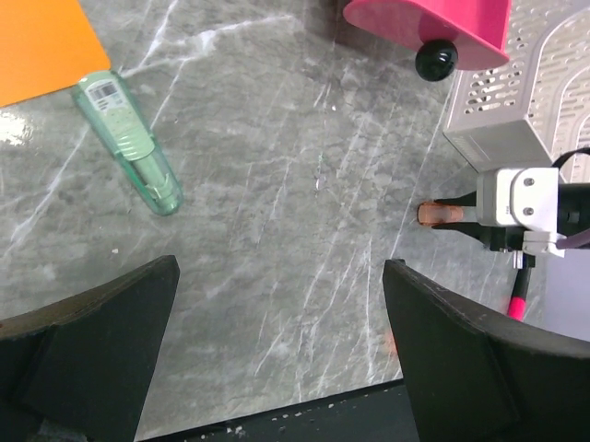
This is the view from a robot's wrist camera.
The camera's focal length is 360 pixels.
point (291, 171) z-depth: 28.8cm
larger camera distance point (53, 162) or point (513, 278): Point (513, 278)
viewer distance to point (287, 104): 28.2cm
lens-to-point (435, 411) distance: 9.4cm
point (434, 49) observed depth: 26.0cm
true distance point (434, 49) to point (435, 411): 25.0cm
